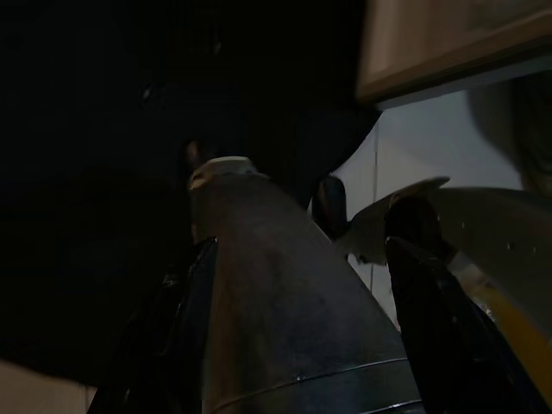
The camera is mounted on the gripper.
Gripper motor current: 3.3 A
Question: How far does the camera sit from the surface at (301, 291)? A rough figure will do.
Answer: 13 centimetres.

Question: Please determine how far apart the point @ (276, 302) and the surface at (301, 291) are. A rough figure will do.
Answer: 1 centimetre.

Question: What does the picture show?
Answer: A dim close-up of a dark grey, tapering object between two black gripper fingers, with a curved grey object and a patch of yellow to the right and a brown frame-like edge above.

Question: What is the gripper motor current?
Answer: 3.3 A

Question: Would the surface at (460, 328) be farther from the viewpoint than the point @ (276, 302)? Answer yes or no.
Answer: No.

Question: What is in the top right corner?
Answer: A light brown, wood-like frame or box

